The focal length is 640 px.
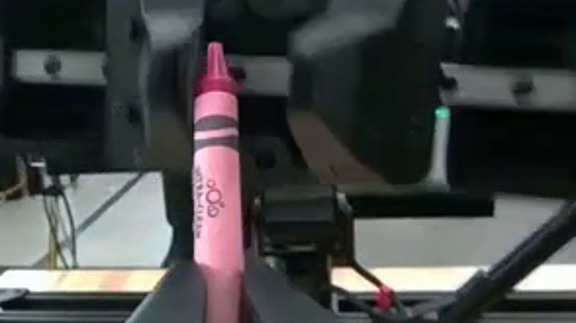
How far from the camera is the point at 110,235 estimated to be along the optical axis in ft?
11.508

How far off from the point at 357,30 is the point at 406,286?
0.597 m

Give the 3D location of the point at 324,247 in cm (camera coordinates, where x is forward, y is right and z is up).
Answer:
(60.4, 3.1, -8.0)

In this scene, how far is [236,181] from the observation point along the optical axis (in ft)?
0.357

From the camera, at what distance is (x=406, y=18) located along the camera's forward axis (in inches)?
6.74

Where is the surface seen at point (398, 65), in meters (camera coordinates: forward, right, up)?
(0.171, 0.027, 0.024)

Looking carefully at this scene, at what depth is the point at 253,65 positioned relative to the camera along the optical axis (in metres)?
0.196

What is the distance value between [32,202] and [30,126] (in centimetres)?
434.7

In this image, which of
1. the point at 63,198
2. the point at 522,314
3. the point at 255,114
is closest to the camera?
the point at 255,114

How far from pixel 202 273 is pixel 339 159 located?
61 mm

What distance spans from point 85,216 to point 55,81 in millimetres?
3844

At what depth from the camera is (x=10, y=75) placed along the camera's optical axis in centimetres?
19.6

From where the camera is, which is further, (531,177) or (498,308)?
(498,308)

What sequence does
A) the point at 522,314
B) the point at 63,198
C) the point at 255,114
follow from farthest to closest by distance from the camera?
the point at 63,198 → the point at 522,314 → the point at 255,114

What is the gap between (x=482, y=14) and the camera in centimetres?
19.9

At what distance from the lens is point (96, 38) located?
0.203 m

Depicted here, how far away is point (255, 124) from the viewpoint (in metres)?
0.201

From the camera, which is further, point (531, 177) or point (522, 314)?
point (522, 314)

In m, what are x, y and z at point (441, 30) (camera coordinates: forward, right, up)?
(0.178, 0.039, 0.034)

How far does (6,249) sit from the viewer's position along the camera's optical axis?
11.019ft

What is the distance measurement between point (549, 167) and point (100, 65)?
14.0 cm

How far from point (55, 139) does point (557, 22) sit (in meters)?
0.157
